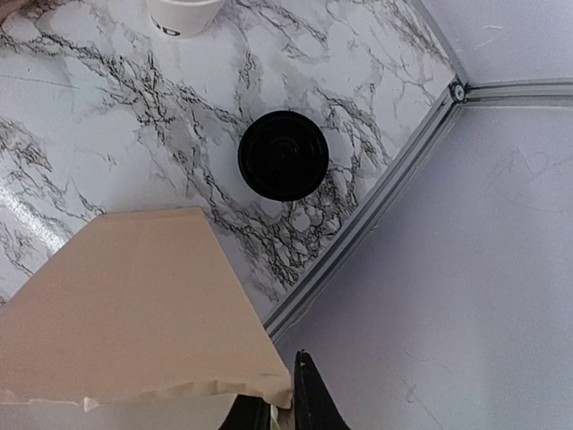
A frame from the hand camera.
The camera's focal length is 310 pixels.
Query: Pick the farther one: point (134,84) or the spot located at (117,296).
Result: Point (134,84).
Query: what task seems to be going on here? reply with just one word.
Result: grasping
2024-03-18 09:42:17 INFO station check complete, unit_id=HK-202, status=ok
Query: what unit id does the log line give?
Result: the unit id in the log is HK-202.
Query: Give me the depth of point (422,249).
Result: 36.1 cm.
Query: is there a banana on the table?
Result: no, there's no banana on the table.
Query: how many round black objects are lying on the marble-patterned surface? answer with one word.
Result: one
